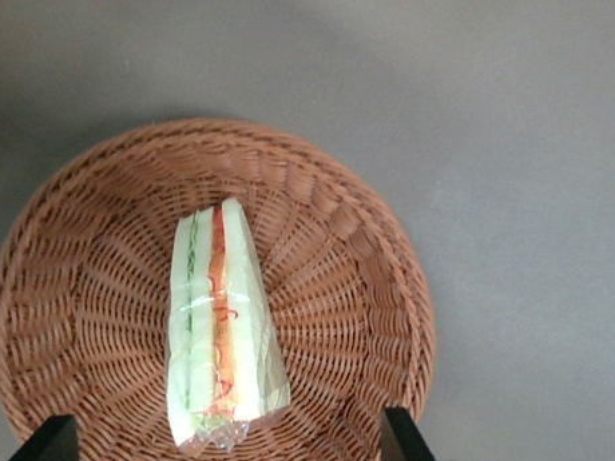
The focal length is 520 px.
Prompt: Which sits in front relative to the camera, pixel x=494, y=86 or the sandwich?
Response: the sandwich

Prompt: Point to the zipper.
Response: not in view

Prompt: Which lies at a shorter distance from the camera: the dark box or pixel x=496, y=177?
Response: not in this picture

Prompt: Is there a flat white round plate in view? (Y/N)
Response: N

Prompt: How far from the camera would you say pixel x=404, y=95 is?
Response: 37.1 cm

